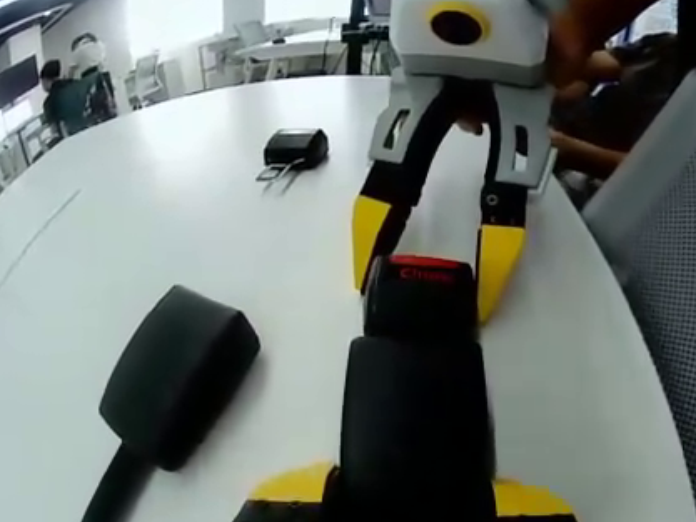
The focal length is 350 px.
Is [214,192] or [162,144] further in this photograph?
[162,144]

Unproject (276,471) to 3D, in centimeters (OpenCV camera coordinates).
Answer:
(-3.1, 8.0, 11.9)

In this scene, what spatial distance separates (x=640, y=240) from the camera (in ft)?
0.647

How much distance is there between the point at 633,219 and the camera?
207 mm

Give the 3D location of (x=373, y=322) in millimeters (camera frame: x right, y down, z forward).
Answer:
(11, 26, 149)

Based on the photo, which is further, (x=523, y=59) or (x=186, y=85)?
(x=186, y=85)

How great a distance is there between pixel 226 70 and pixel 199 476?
5093mm

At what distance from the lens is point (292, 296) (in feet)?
0.620

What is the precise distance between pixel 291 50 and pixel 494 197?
2187 millimetres

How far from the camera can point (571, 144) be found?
523mm

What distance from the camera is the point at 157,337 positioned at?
0.135m

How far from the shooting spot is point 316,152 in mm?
304

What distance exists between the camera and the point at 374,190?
18.5cm

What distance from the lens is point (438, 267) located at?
15.7cm

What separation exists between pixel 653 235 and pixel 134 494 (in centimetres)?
34.6

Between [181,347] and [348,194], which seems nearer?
[181,347]

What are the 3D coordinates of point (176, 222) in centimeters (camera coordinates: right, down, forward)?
(-13.5, -3.3, 25.4)

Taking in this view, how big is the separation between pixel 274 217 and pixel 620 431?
0.811ft

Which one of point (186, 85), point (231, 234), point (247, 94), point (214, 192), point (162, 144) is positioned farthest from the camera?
point (186, 85)

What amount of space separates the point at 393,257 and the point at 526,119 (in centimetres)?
10.2

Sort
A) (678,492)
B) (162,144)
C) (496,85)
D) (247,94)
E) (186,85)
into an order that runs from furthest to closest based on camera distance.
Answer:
(186,85), (247,94), (162,144), (496,85), (678,492)

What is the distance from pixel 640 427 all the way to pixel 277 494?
6.52 inches

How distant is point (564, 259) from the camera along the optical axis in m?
0.205
